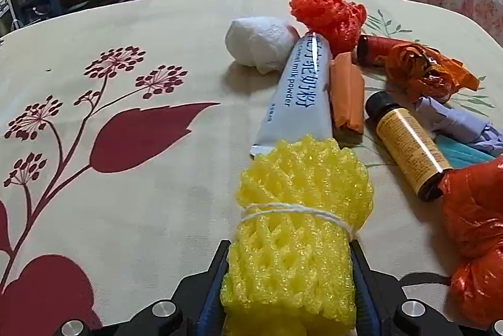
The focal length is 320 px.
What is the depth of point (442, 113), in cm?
16.7
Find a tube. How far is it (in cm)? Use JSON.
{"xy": [299, 107], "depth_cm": 17.3}
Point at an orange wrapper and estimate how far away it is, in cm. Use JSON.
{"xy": [347, 86], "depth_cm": 18.1}
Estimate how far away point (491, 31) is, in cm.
83.6
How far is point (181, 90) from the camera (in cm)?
20.3
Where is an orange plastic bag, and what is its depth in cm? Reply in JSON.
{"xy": [489, 211], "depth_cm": 11.5}
